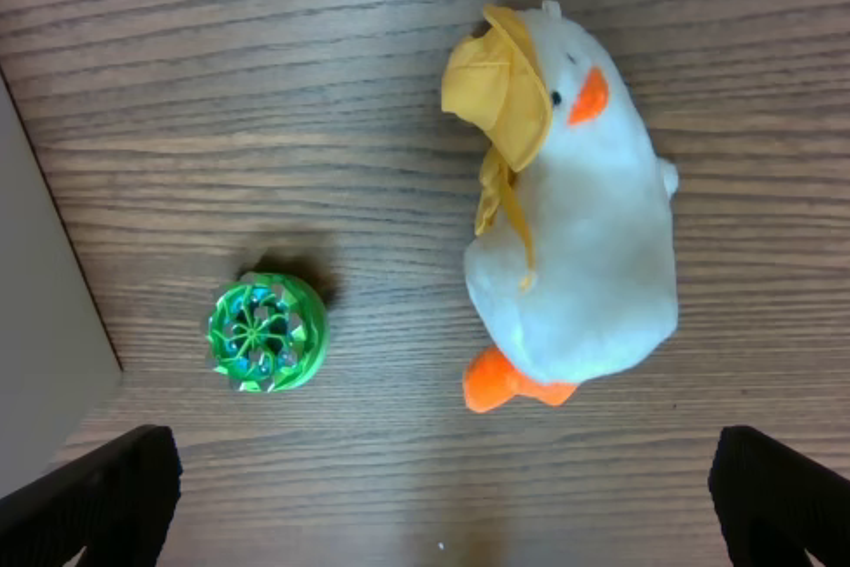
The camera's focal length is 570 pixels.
To pan the camera from the yellowish-white toy at (571,277) toward the green round toy at (270,326), which way should it not turn, right or left? right
If the picture were mirrored vertically, on which side of the yellowish-white toy at (571,277) would the green round toy at (270,326) show up, left or right? left
